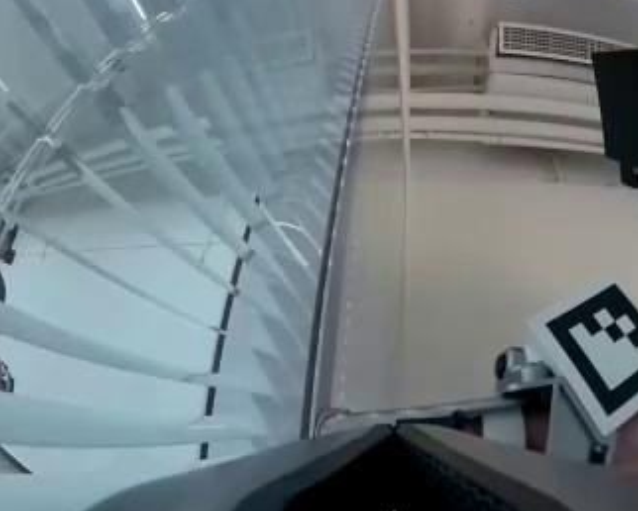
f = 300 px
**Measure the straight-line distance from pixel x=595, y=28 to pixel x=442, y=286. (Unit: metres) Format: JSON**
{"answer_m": 2.03}

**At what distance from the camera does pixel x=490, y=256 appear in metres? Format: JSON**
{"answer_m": 1.54}

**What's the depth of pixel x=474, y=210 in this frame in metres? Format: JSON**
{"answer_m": 1.70}

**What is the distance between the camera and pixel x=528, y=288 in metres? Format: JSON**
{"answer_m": 1.39}

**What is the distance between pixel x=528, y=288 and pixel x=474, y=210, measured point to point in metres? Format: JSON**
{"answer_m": 0.59}

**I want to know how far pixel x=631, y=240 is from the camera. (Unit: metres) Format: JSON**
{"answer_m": 1.29}

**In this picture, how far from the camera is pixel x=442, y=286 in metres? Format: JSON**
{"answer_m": 1.54}

